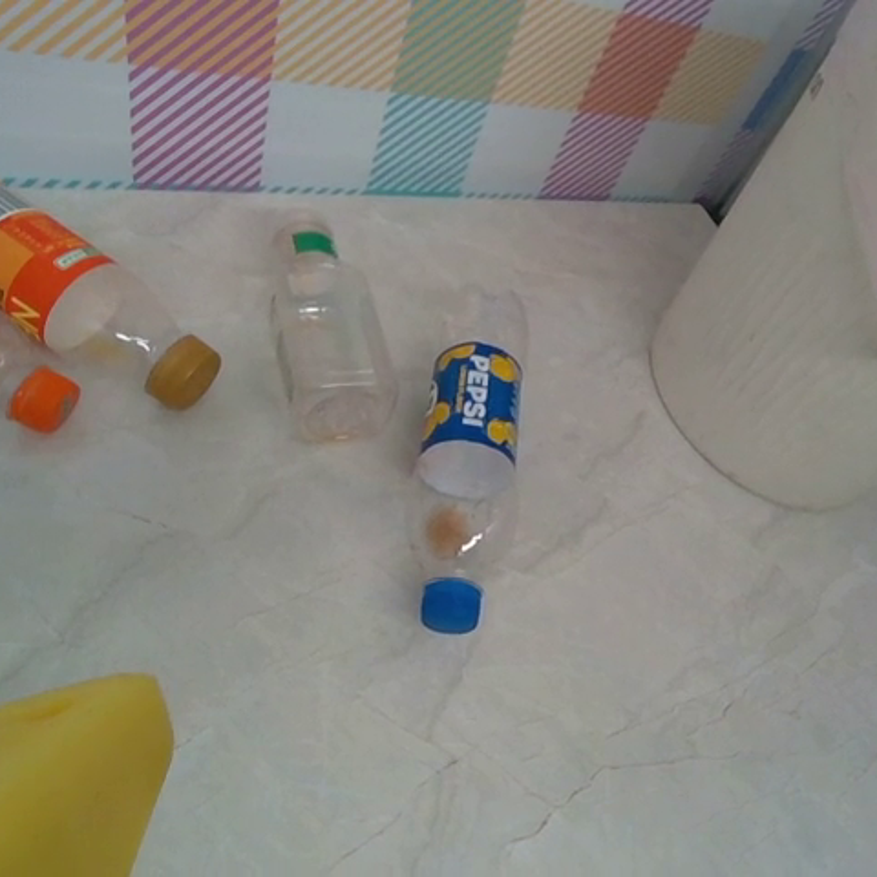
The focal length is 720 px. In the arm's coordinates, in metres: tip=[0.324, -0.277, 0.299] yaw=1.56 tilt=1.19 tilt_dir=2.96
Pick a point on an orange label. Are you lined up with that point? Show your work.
Orange label: pixel (19, 262)
Spot straight below the gripper: below the picture
Offset right in the picture ≈ -0.187 m
Offset up in the picture ≈ 0.268 m
Picture right, in the arm's axes = (cos(yaw), sin(yaw)) = (cos(1.56), sin(1.56)) = (0.011, 1.000)
Picture up, in the arm's axes = (-sin(yaw), cos(yaw)) = (-1.000, 0.011)
Move = offset right × picture right + offset up × picture up = -0.187 × (0.011, 1.000) + 0.268 × (-1.000, 0.011) = (-0.270, -0.184) m
Target = tip + move = (0.324, -0.277) + (-0.270, -0.184) = (0.054, -0.461) m
Length of the move = √((-0.270)² + (-0.184)²) = 0.327 m
Lined up (within 0.02 m)? 0.327 ≥ 0.02, so no
